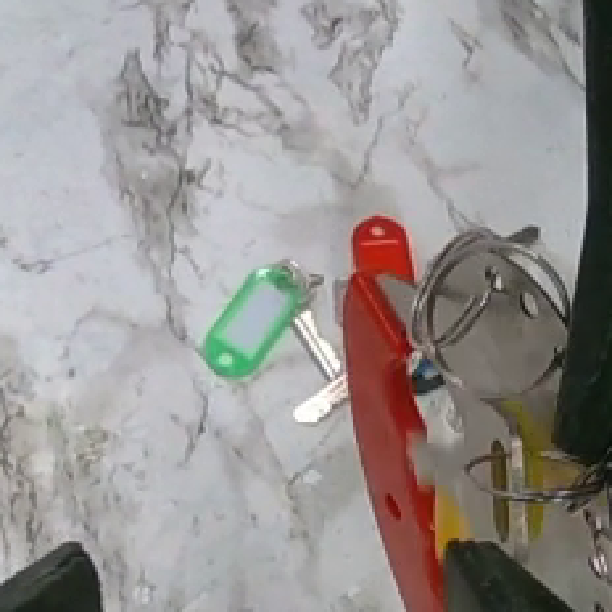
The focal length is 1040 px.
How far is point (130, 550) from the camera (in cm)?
35.8
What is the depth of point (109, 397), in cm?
37.6
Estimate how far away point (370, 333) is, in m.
0.20
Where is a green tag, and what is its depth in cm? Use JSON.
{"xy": [267, 302], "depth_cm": 39.5}
